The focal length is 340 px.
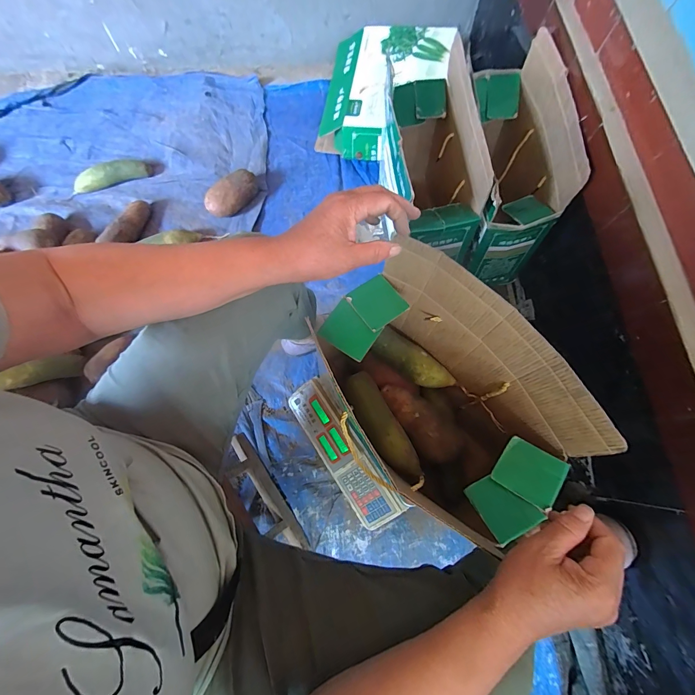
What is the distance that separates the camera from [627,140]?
0.49 m

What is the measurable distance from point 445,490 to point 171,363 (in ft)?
1.66

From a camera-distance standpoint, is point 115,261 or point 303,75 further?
point 303,75

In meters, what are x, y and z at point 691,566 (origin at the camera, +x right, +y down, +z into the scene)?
(0.536, 0.341, 0.531)

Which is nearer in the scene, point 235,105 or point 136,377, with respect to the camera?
point 136,377

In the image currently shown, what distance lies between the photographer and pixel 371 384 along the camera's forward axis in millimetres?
577

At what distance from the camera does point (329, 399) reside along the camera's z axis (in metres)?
0.71

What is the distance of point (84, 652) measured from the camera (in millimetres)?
188

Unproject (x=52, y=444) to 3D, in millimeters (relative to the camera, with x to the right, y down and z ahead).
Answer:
(-202, 66, 234)

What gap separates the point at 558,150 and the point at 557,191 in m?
0.07

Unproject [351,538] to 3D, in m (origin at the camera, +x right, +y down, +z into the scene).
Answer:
(0.008, 0.396, 0.706)

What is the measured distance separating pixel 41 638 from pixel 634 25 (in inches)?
36.04

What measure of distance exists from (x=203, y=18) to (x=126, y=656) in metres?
1.33

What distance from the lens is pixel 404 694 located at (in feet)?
0.84

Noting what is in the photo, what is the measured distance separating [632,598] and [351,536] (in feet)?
1.63

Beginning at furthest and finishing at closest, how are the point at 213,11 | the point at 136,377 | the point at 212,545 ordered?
the point at 213,11
the point at 136,377
the point at 212,545

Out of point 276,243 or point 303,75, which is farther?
point 303,75

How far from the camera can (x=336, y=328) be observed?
471 millimetres

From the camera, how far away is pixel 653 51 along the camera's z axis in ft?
1.59

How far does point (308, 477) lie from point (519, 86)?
92.2 cm

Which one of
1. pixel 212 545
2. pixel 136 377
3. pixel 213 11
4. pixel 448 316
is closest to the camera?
pixel 212 545

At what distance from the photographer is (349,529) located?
0.71m

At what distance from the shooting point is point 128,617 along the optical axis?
218mm
